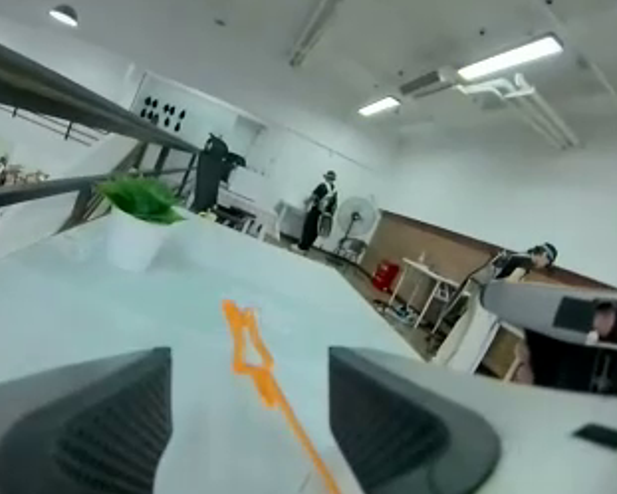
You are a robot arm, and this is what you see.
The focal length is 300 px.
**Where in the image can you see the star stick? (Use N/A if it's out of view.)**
(258,368)

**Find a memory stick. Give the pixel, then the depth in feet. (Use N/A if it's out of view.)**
N/A

